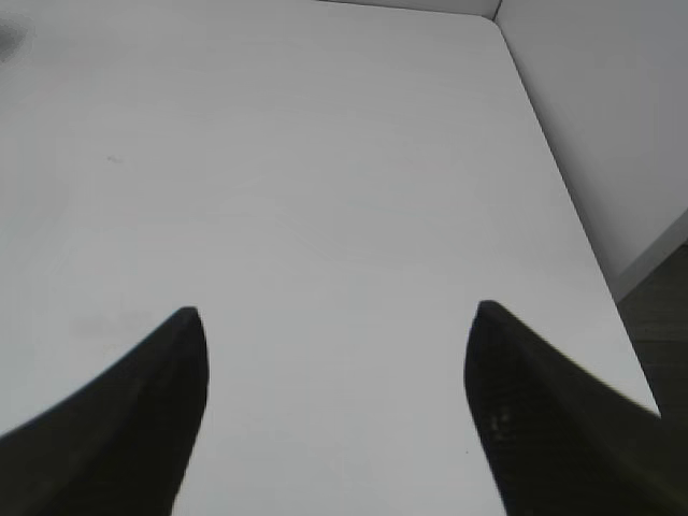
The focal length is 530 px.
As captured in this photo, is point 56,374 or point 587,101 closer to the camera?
point 56,374

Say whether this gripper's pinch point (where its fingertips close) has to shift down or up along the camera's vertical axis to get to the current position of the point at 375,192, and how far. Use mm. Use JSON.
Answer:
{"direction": "up", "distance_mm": 65}

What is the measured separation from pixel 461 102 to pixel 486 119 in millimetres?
33

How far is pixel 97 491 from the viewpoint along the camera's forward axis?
0.218 feet

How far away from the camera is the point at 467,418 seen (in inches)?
13.68

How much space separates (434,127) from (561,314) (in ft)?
0.720

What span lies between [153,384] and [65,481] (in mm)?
28

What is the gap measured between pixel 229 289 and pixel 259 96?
0.222m

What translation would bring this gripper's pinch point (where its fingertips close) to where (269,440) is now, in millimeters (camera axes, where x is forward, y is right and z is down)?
(201, -46, 97)

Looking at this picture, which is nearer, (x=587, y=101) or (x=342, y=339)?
(x=342, y=339)

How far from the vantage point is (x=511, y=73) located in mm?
601

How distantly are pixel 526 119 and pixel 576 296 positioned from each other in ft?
0.704

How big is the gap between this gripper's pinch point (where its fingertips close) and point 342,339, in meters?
0.253

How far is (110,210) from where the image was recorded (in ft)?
1.347

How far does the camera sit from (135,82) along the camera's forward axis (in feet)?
1.653

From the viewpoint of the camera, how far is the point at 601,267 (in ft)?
1.613

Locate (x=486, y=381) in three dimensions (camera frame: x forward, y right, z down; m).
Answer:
(0.110, 0.029, 0.030)

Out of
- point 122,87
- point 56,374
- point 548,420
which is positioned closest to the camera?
point 548,420

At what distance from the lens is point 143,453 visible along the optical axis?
83 millimetres

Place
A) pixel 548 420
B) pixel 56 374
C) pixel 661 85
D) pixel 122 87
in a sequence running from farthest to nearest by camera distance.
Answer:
pixel 122 87, pixel 661 85, pixel 56 374, pixel 548 420

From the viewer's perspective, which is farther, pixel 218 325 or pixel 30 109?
pixel 30 109

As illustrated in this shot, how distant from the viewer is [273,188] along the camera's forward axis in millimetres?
447

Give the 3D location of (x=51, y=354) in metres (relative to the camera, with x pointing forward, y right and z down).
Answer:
(0.336, -0.187, 0.073)

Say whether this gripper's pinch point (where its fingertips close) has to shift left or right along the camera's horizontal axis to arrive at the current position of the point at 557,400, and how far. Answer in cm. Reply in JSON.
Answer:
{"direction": "right", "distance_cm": 3.4}

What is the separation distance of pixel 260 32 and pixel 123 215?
0.926 feet

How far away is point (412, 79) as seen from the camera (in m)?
0.569

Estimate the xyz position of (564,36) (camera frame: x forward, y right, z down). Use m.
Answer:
(0.552, 0.227, -0.210)
